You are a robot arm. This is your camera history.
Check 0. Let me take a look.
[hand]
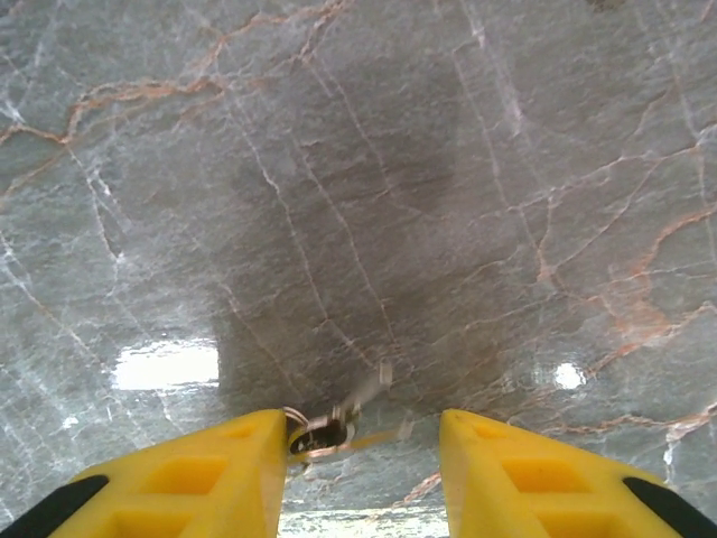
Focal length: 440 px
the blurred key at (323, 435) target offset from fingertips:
0.9 centimeters left; 0.3 centimeters down; 0.1 centimeters forward.
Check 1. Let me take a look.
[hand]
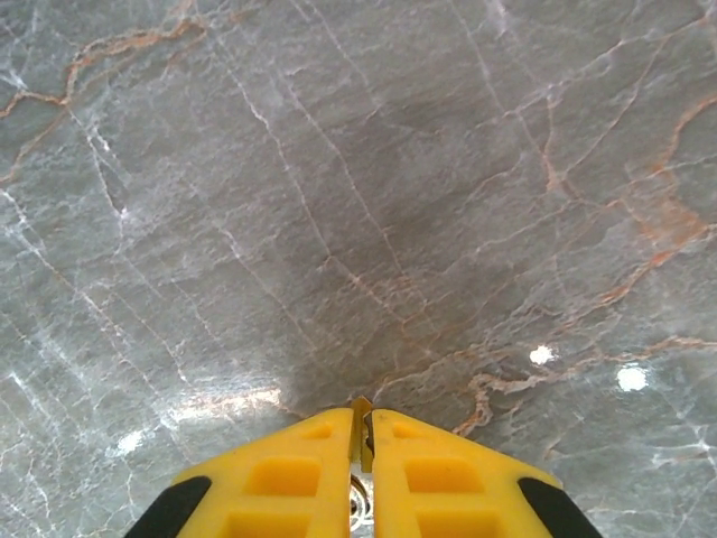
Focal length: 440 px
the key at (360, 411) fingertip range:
0.5 centimeters.
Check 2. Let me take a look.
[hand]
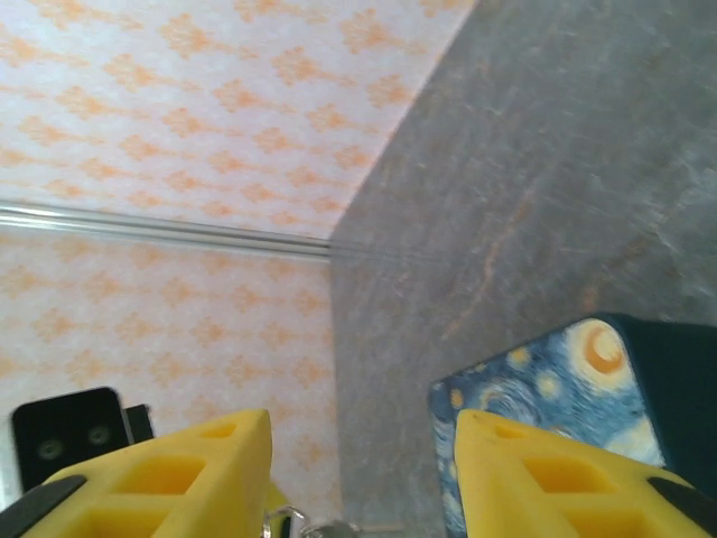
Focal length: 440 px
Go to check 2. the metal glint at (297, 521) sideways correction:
2.3 centimeters left.
